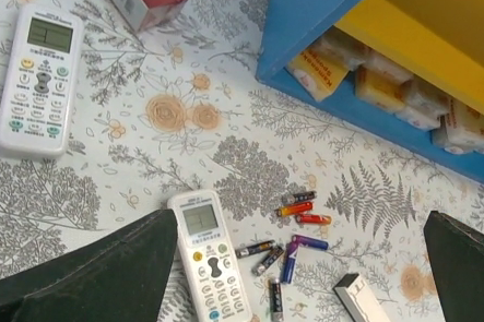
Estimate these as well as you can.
What advance is still needed to bring the fingertips level with the remote at 33,123?
1) 7 cm
2) 34 cm
3) 16 cm
4) 73 cm
3
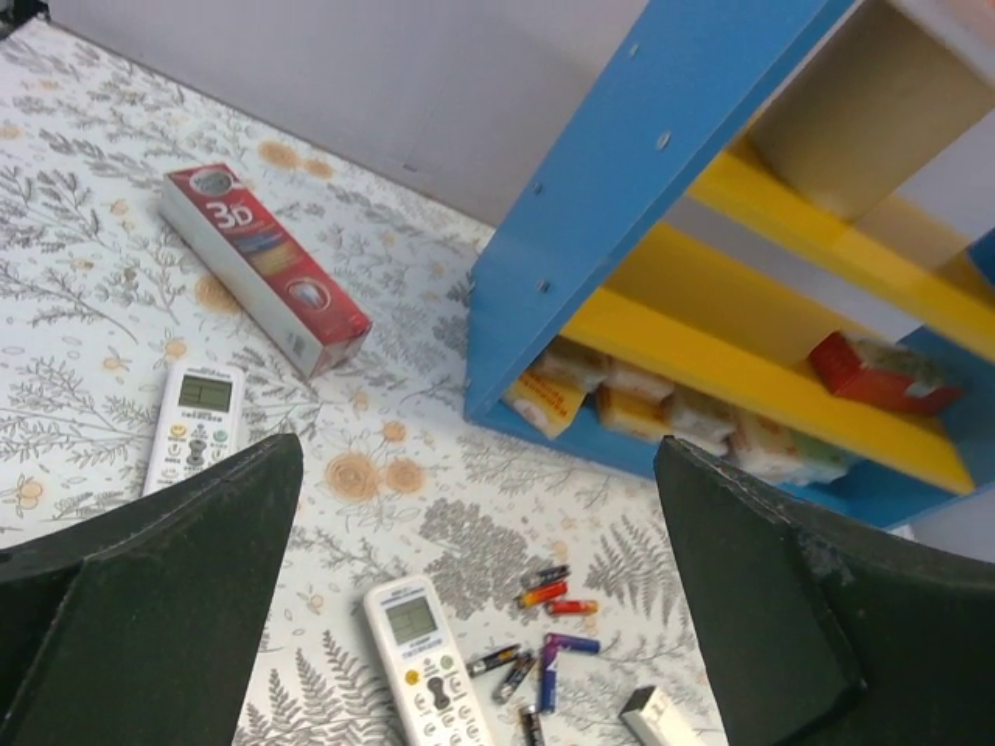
What advance is still needed to bring the fingertips level with the red cardboard carton at 243,244?
1) 13 cm
2) 30 cm
2
